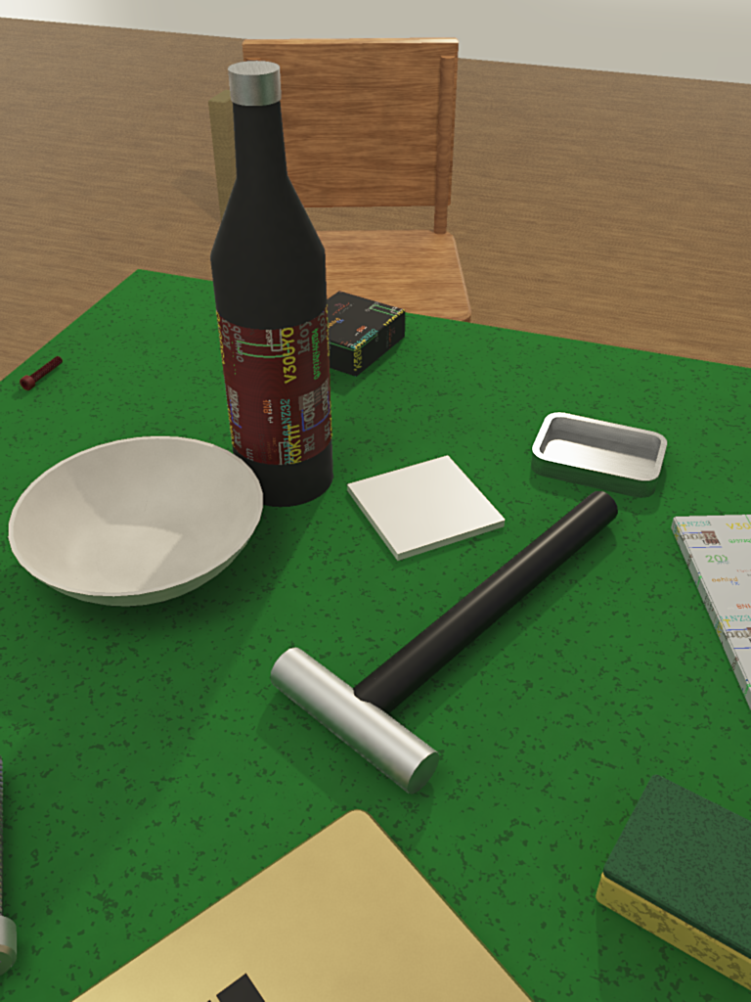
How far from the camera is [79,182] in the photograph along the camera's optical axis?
3559 mm

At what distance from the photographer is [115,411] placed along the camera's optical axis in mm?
814

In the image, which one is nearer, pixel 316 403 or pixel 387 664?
pixel 387 664

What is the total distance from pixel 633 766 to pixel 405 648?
0.480 ft

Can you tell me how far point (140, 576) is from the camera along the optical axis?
0.649 m

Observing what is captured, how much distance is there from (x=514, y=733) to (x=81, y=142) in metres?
3.943

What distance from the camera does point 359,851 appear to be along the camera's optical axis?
480 millimetres

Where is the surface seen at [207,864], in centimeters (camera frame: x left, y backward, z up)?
(8.6, -48.8, -18.7)

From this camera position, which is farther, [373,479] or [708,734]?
[373,479]

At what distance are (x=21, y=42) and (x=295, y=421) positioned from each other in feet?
17.899

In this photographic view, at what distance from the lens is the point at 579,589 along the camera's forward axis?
645mm

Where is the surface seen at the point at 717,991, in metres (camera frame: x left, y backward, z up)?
(-0.158, -0.439, -0.227)

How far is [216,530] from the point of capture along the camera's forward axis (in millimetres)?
680

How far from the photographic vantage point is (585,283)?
290.6 centimetres

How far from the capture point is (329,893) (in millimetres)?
463

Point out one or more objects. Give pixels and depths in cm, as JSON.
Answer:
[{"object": "tray", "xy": [598, 455], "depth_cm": 75.9}, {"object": "bowl", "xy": [136, 520], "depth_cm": 69.5}]

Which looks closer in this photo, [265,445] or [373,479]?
[265,445]

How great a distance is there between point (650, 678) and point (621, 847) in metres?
0.144
